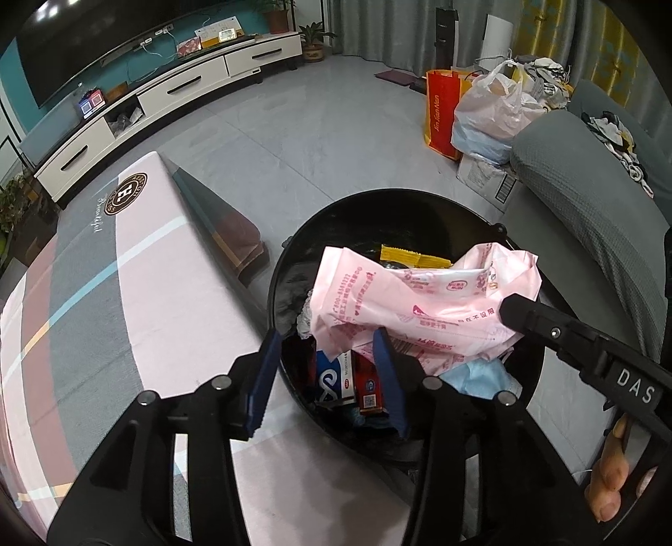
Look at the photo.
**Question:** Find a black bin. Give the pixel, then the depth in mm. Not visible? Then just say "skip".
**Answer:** <294, 269>, 192 millimetres

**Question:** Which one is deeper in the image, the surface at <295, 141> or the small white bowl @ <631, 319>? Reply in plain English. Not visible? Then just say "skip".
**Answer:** skip

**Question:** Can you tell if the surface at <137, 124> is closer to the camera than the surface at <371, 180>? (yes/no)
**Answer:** no

